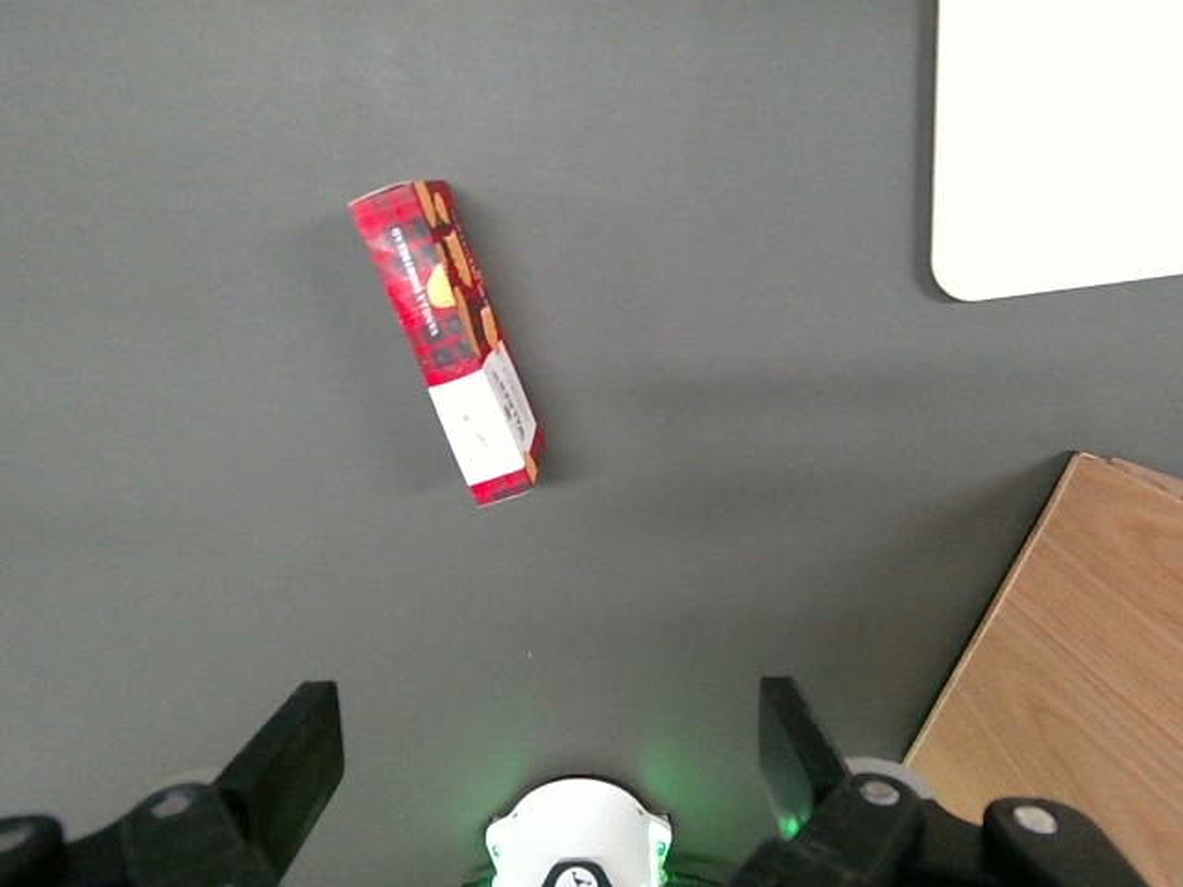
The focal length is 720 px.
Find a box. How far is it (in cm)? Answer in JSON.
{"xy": [403, 220], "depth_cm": 43.5}
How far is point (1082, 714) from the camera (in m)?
0.524
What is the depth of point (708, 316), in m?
0.556
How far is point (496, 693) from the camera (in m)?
0.677
